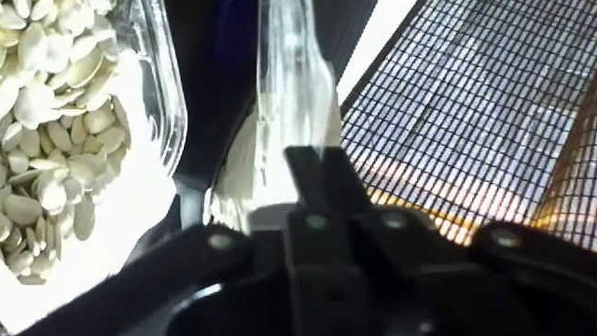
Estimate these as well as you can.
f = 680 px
The spot at (200, 311) lies at roughly 4.5in from the camera.
The spot at (170, 188) and the spot at (200, 311) sit about 17.5in from each other.
Between the spot at (220, 196) and the spot at (342, 12), the distance is 21.7in.
